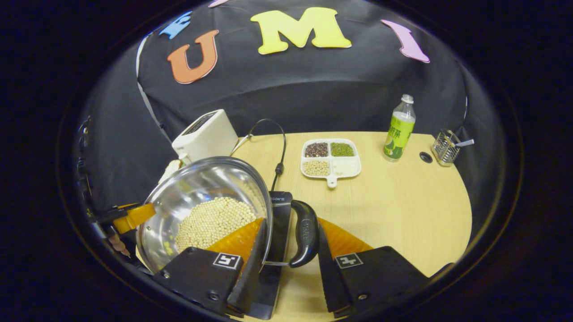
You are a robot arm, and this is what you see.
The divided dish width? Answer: About 6.5 inches, judging by the image.
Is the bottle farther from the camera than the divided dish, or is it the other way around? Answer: The divided dish, I'd say.
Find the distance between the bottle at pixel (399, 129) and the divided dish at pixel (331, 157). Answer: About 8.1 inches, straight-line.
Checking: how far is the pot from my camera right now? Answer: Roughly 9.0 inches from the viewpoint.
